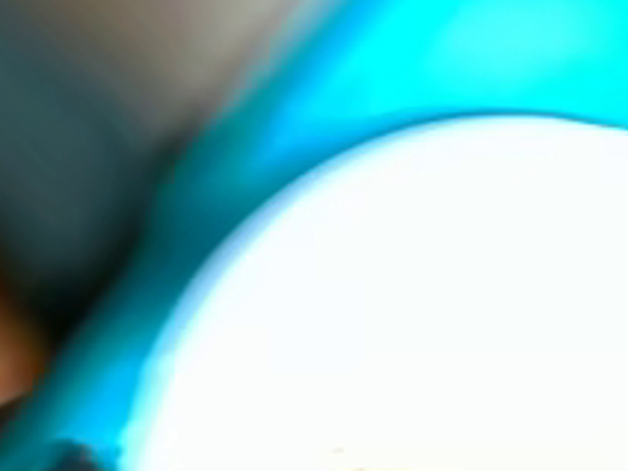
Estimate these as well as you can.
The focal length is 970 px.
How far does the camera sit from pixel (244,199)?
Approximately 24.0 centimetres
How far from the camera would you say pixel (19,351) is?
Approximately 24.1 centimetres
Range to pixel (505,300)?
Approximately 24.9 centimetres
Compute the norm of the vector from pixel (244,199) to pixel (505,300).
Approximately 7.2 centimetres
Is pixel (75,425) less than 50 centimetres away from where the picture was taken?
Yep
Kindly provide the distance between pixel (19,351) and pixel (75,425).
Approximately 2.4 centimetres
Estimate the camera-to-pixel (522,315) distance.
Approximately 24.9 centimetres
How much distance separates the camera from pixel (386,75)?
Approximately 23.9 centimetres
